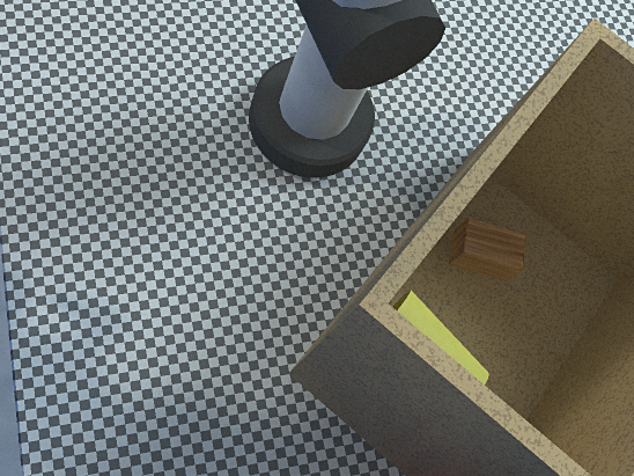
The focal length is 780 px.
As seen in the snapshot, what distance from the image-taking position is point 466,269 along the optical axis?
2.414ft

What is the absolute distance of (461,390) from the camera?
0.463m

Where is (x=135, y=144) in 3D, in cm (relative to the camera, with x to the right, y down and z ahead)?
(-16.6, -8.6, 71.0)

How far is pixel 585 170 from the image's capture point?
0.693m

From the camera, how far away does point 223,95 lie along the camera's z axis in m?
0.748

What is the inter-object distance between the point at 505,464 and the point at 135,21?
1.732 ft

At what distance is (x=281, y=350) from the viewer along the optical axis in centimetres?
67.4

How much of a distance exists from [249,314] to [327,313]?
2.79 inches

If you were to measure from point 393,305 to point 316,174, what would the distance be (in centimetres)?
14.0

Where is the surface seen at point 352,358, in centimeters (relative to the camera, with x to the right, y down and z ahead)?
(2.4, 8.3, 54.1)

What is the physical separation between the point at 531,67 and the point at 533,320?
0.282 metres

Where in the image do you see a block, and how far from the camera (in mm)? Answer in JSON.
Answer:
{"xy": [487, 249], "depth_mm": 711}

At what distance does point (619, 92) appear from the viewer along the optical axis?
60.9 cm

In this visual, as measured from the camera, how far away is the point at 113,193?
688mm

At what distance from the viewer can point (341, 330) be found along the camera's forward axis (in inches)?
20.32
